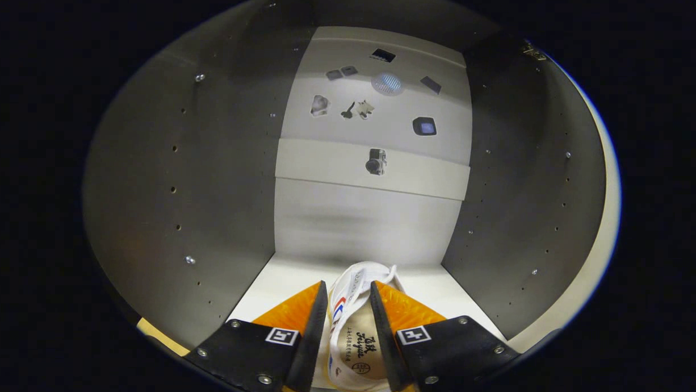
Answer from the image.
Question: So how far away from us is the spot at [383, 318] in this picture? I need it in centimetres.
Answer: Maybe 8.3 cm.

Question: Along the viewing direction, how far away is the light back panel at [374, 215]? I need it in centimetres.
Answer: 30.0 cm, roughly.

Question: What is the depth value of the spot at [431, 110]? I need it in centimetres.
Answer: Somewhere near 27.5 cm.

Question: Could you tell me how far apart the spot at [383, 318] and the light back panel at [374, 215] really are? I need it in centimetres.
Answer: Straight line: 22.3 cm.

Question: How far is the spot at [238, 94] from where the picture was taken? I need it in centimetres.
Answer: 13.1 cm or so.

Question: In three-dimensional space, how far apart are the spot at [464, 318] and the spot at [251, 310]? I need it in centimetres.
Answer: They're about 21.9 cm apart.

Question: Could you check which is nearer to the camera, the spot at [464, 318] or the spot at [419, 117]?
Answer: The spot at [464, 318] is in front.

